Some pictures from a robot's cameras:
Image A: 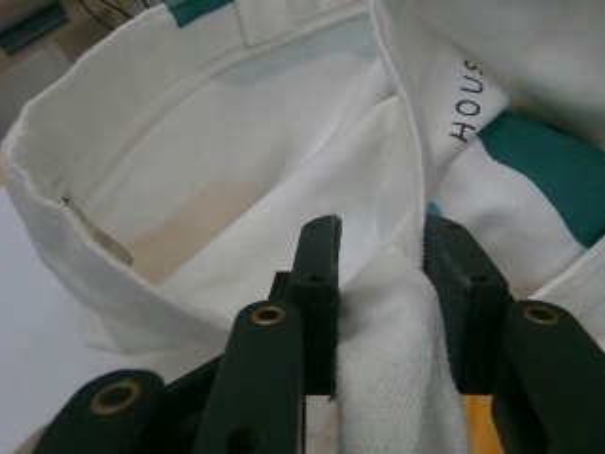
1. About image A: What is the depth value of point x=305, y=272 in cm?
It's about 8.3cm away.
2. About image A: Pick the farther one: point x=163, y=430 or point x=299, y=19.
The more distant is point x=299, y=19.
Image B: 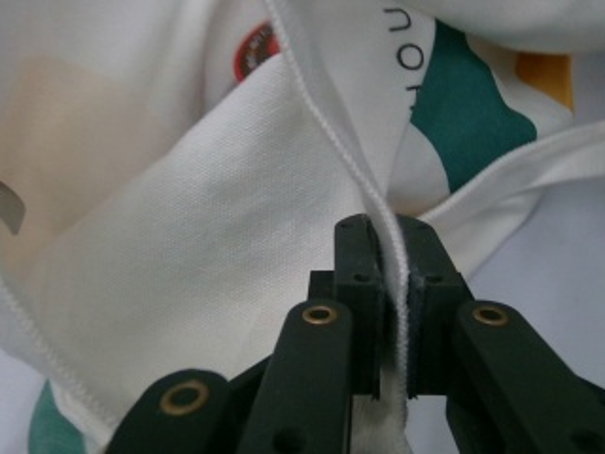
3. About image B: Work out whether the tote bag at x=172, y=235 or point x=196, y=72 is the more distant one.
Point x=196, y=72, I'd say.
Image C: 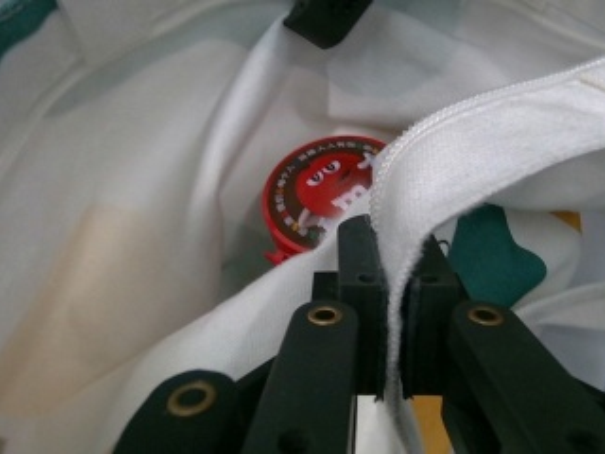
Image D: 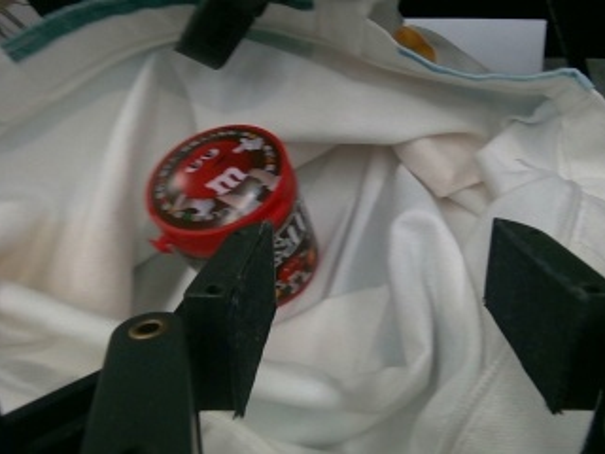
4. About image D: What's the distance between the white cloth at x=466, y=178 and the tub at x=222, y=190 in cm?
About 13.0cm apart.
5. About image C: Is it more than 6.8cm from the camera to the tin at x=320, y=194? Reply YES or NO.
YES.
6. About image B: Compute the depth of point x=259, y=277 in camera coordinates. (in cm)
It's roughly 14.7cm from the lens.
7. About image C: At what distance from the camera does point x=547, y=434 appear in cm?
It's roughly 4.5cm from the lens.
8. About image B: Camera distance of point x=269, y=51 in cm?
I'd say 16.0cm.
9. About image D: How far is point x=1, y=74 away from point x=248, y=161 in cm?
That's roughly 12.4cm.
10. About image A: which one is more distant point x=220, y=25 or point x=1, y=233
I think point x=1, y=233.
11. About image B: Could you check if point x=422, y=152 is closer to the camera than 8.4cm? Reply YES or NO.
NO.
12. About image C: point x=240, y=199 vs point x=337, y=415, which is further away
The farther one is point x=240, y=199.
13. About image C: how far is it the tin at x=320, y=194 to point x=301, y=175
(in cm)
roughly 1.4cm
